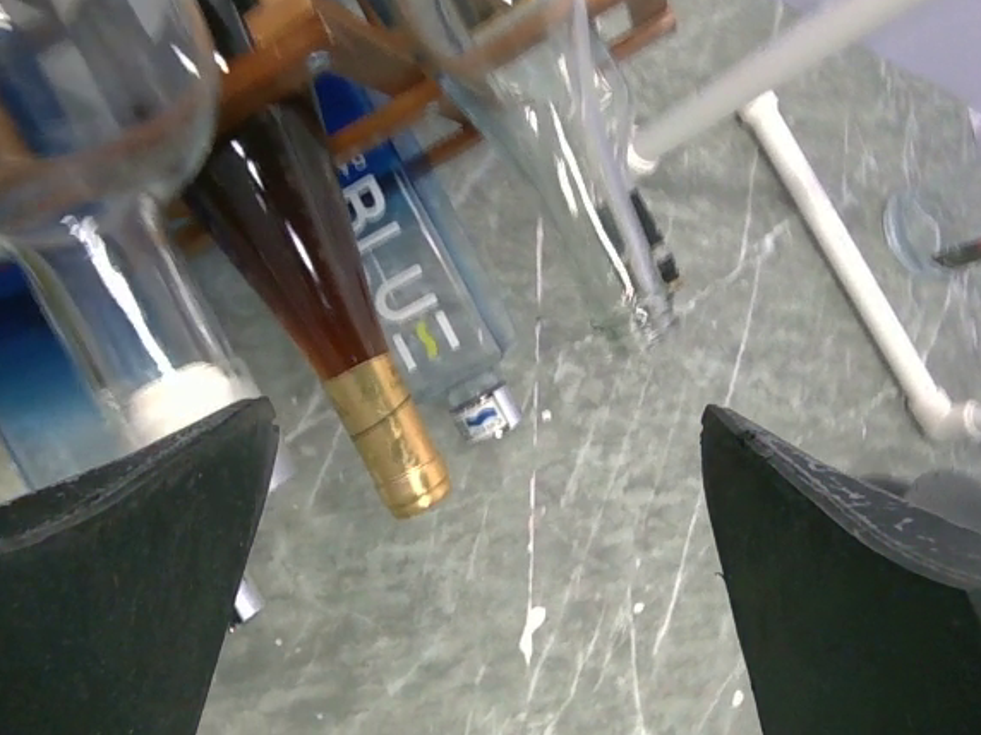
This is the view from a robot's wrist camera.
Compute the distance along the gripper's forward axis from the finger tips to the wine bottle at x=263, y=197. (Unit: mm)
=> Approximately 127 millimetres
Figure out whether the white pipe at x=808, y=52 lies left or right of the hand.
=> Right
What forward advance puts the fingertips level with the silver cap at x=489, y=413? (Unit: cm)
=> Approximately 12.3 centimetres
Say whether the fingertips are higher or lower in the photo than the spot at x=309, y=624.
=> Higher
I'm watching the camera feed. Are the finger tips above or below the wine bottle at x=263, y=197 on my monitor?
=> Below
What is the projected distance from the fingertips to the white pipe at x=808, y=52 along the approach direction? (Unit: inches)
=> Approximately 11.3 inches
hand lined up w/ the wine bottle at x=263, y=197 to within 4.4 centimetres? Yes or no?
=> No
